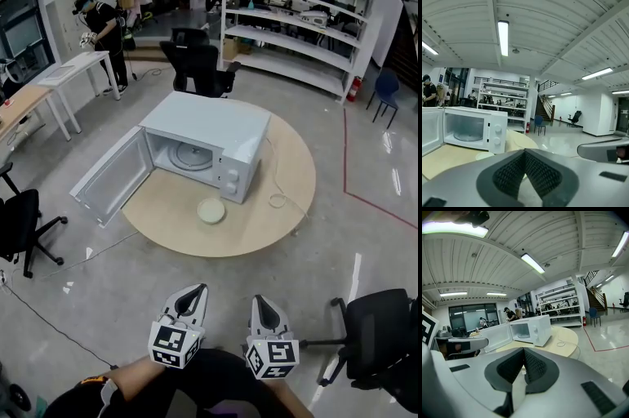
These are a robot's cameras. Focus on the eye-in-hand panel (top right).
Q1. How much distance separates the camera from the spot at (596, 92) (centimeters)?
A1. Depth: 387.4 centimeters.

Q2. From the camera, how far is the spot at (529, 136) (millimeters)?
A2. Somewhere near 3049 millimeters.

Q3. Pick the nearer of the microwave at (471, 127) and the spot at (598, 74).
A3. The microwave at (471, 127) is closest.

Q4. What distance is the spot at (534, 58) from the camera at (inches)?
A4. Approximately 116.3 inches.

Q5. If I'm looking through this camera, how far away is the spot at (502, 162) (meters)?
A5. About 0.067 meters from the camera.

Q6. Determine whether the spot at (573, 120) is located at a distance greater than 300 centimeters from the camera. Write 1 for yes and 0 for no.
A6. 1

